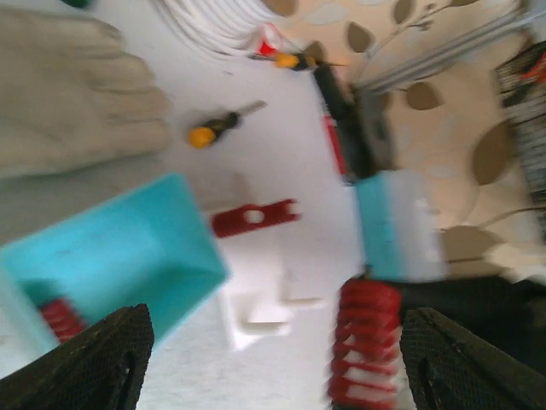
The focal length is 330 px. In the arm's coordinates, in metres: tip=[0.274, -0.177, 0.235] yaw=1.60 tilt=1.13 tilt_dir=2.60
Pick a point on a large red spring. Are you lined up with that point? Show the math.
Large red spring: pixel (376, 301)
Going straight down, the gripper lands at: (51, 342)
Error right in the picture ≈ 0.081 m
Error up in the picture ≈ 0.017 m
Picture right, in the arm's axes = (cos(yaw), sin(yaw)) = (cos(1.60), sin(1.60)) = (-0.029, 1.000)
Picture up, in the arm's axes = (-sin(yaw), cos(yaw)) = (-1.000, -0.029)
Move = error right * picture right + error up * picture up = 0.081 * (-0.029, 1.000) + 0.017 * (-1.000, -0.029) = (-0.019, 0.081) m
New position = tip + move = (0.274, -0.177) + (-0.019, 0.081) = (0.255, -0.096) m
Distance to move = sqrt((-0.019)^2 + 0.081^2) = 0.083 m
Lined up (within 0.02 m)? 0.083 >= 0.02, so no
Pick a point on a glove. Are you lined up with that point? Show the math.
Glove: pixel (82, 104)
Going straight down, the gripper lands at: (51, 342)
Error right in the picture ≈ -0.023 m (measured in the arm's xy plane; from this camera angle, the point appears right of the landing spot)
Error up in the picture ≈ 0.188 m
Picture right, in the arm's axes = (cos(yaw), sin(yaw)) = (cos(1.60), sin(1.60)) = (-0.029, 1.000)
Picture up, in the arm's axes = (-sin(yaw), cos(yaw)) = (-1.000, -0.029)
Move = error right * picture right + error up * picture up = -0.023 * (-0.029, 1.000) + 0.188 * (-1.000, -0.029) = (-0.187, -0.028) m
New position = tip + move = (0.274, -0.177) + (-0.187, -0.028) = (0.087, -0.205) m
Distance to move = sqrt((-0.187)^2 + (-0.028)^2) = 0.189 m
Lined up (within 0.02 m)? 0.189 >= 0.02, so no
